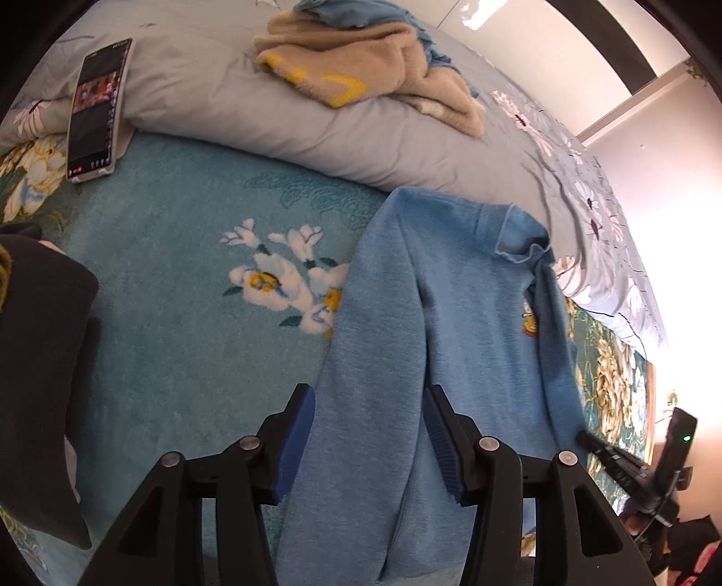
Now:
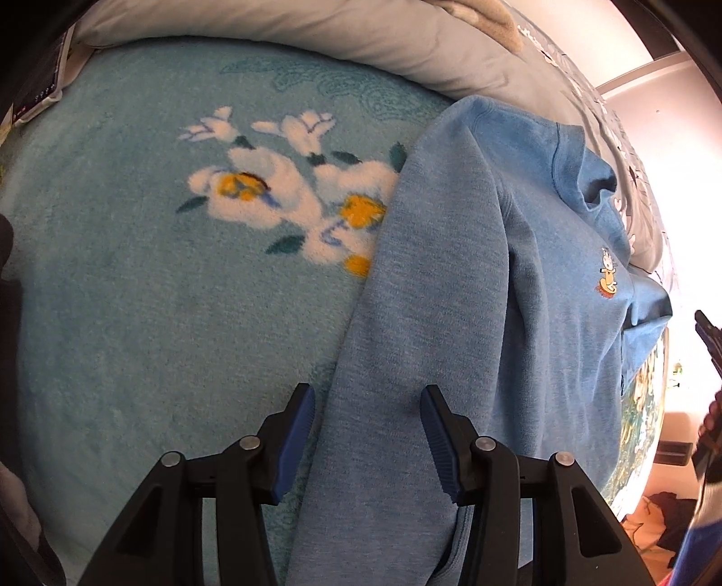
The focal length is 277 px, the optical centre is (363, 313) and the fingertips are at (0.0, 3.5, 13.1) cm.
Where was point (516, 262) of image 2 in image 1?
[427, 326]
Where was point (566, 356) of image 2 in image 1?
[494, 393]
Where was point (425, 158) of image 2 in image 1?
[366, 254]
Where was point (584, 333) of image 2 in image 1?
[515, 373]
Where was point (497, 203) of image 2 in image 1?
[415, 287]
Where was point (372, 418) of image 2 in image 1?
[336, 428]
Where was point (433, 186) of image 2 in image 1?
[371, 277]
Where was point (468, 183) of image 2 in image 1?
[395, 275]
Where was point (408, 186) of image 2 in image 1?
[354, 280]
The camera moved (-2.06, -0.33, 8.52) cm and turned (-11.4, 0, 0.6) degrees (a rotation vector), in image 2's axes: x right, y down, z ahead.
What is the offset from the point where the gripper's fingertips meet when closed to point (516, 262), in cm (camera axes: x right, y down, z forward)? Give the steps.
In image 1: (427, 326)
Lens distortion: too large to triangulate
Depth by eye ~ 14.9 cm
Right of the camera ~ 9.4 cm
Down from the camera ~ -3.1 cm
Offset = (right, down, depth) - fingertips = (9.4, -3.1, 14.9) - (0.0, 3.5, 13.1) = (9.4, -6.6, 1.8) cm
If I closed now, would that point be between the fingertips? no
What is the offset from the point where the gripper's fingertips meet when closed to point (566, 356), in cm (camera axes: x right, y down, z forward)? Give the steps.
In image 1: (494, 393)
Lens distortion: too large to triangulate
Depth by eye ~ 17.5 cm
Right of the camera ~ 16.2 cm
Down from the camera ~ 3.4 cm
Offset = (right, down, depth) - fingertips = (16.2, 3.4, 17.5) - (0.0, 3.5, 13.1) = (16.2, -0.1, 4.4) cm
If I closed now, would that point be between the fingertips? no
